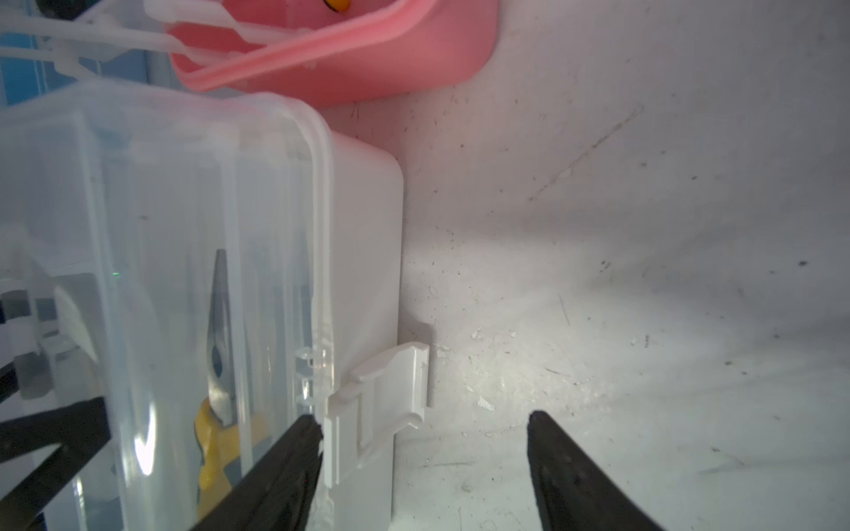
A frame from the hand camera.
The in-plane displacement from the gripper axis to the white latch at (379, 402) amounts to 0.021 meters to the left and 0.037 meters down.
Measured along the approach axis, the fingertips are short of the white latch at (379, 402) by 0.040 meters.
